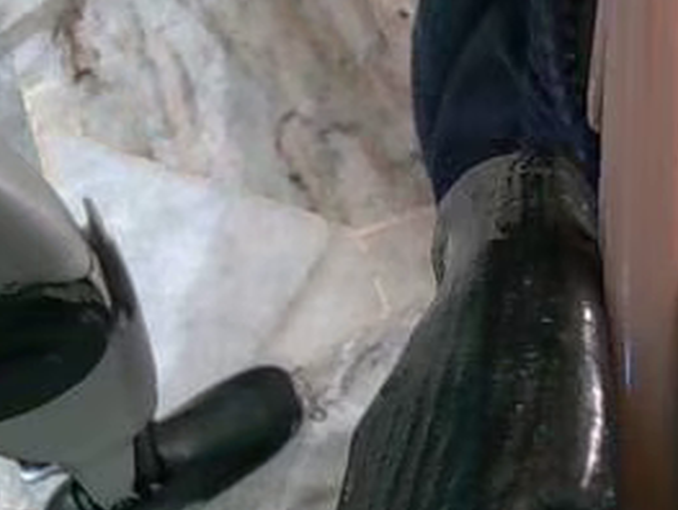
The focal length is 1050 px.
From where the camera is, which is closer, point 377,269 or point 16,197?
point 16,197

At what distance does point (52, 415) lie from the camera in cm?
47.8

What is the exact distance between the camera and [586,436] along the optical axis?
0.060 m

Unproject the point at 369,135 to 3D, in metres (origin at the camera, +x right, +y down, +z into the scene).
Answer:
(0.025, -0.097, 0.852)

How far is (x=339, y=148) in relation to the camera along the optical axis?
85.3cm

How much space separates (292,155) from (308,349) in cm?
16.1

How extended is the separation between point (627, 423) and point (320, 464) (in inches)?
27.99

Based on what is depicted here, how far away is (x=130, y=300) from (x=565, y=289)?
452 millimetres

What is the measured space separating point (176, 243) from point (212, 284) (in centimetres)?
4.7

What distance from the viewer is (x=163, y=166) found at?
2.882 ft

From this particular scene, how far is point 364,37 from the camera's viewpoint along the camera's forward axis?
0.886 meters

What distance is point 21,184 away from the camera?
402 millimetres

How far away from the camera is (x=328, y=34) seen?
89.4 centimetres

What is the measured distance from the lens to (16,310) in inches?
16.66

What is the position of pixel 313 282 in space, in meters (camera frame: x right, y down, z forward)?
(-0.018, 0.020, 0.816)

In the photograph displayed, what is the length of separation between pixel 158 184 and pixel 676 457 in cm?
82.7

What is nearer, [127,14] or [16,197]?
[16,197]

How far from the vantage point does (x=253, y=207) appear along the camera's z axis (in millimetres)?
849

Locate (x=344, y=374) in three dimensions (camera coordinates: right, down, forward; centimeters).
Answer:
(0.6, 8.6, 78.4)

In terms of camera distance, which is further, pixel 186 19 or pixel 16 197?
pixel 186 19

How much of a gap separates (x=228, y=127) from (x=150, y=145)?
63mm
